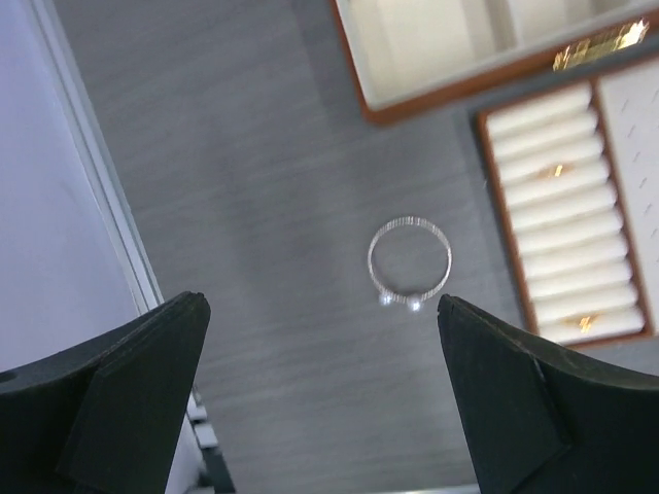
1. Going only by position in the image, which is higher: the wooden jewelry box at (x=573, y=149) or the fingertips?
the wooden jewelry box at (x=573, y=149)
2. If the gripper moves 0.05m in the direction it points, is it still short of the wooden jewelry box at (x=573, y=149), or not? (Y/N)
Y
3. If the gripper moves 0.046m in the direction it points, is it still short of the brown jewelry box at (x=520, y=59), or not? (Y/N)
Y
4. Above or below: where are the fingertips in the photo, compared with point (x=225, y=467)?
above
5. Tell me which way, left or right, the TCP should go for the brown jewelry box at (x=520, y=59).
right
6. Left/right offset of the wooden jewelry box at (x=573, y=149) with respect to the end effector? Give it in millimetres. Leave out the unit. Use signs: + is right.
+141
